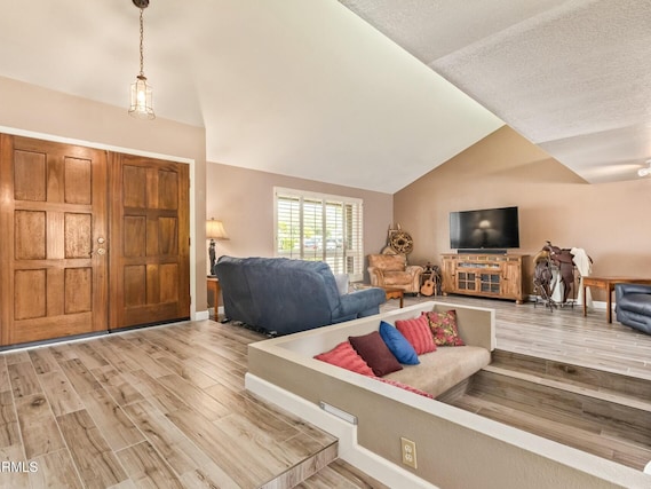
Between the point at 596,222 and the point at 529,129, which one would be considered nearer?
the point at 529,129

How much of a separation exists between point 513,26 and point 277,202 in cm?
480

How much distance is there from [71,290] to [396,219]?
6796mm

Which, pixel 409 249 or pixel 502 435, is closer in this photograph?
pixel 502 435

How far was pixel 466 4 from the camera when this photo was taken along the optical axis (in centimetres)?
142

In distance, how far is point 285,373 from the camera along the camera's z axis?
7.02 ft

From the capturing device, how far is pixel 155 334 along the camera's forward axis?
3710mm

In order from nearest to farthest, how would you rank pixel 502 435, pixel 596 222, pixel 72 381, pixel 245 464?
pixel 502 435 → pixel 245 464 → pixel 72 381 → pixel 596 222

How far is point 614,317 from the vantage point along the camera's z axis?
4.93 metres

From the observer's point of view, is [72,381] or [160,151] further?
[160,151]

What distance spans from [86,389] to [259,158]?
13.2 feet

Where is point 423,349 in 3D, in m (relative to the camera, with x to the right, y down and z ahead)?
(0.95, 1.02, 3.28)

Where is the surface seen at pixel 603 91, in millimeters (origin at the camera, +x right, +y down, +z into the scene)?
(1868, -1029, 2290)

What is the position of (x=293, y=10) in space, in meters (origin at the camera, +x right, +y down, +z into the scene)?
(-0.31, -2.24, 3.24)

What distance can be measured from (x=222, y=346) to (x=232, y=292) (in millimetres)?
947

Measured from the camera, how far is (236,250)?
5.46 m

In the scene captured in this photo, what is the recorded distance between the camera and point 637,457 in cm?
234

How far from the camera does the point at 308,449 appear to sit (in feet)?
5.50

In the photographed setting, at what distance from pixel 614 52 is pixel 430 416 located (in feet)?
6.91

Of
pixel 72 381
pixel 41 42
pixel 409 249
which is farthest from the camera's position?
pixel 409 249

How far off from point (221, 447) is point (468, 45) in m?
2.39

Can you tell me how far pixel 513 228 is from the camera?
21.3ft

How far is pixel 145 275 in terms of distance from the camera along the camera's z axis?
3968 millimetres
